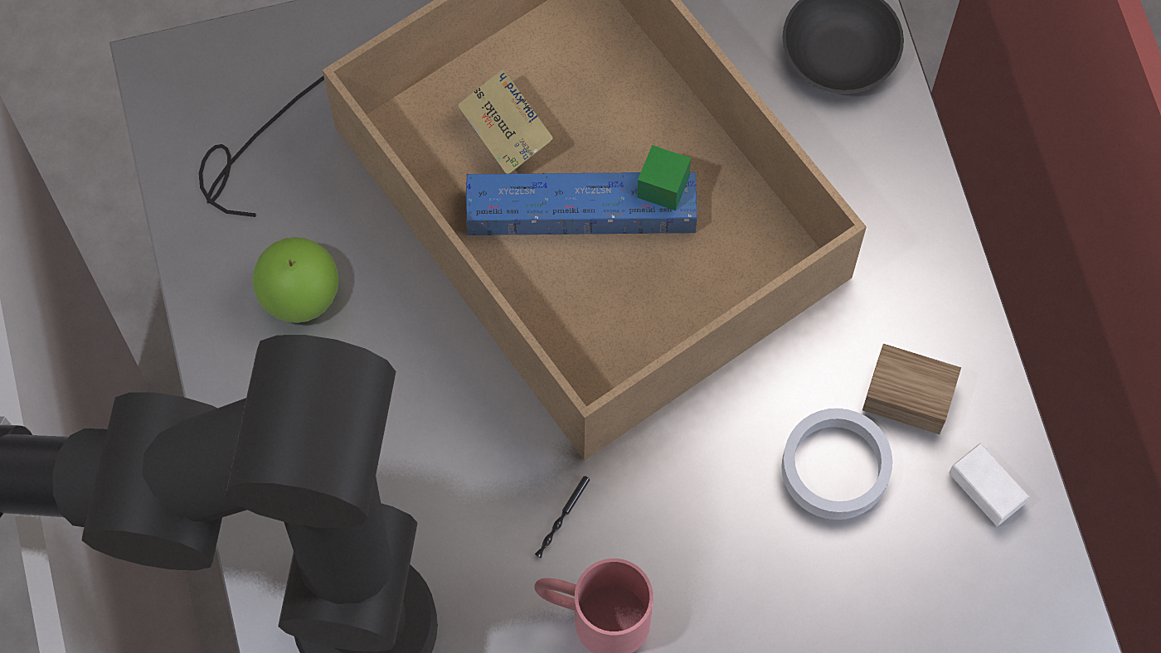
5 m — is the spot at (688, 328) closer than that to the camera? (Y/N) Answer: Y
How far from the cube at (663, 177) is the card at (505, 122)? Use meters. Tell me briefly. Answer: Looks like 0.16 m.
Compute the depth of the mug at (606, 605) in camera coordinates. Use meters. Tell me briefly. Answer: 2.10 m.
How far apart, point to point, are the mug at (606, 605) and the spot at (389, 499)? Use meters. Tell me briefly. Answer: Looks like 0.21 m.
